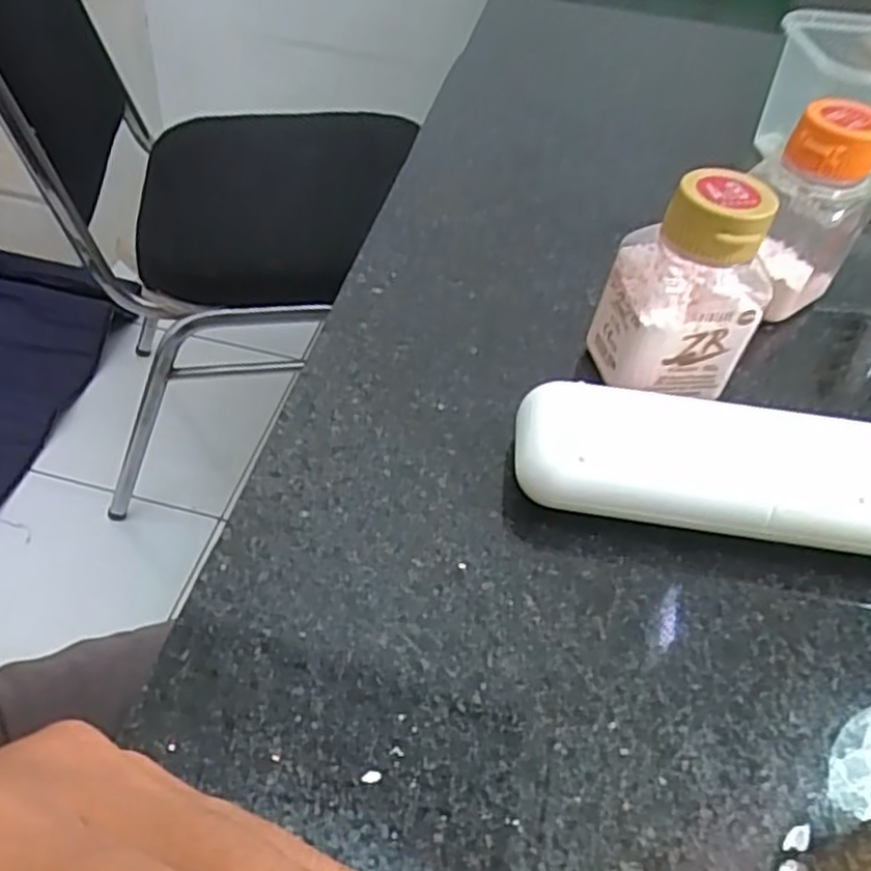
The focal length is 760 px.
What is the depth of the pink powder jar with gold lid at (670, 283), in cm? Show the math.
Opposite edges: (732, 169), (651, 392)
Physical span ≈ 7.9 cm
Span in pixels = √((732 − 651)² + (392 − 169)²) = 237 px
Depth = focal length × physical span / span in pixels = 760 × 7.9 / 237 = 25.3 cm
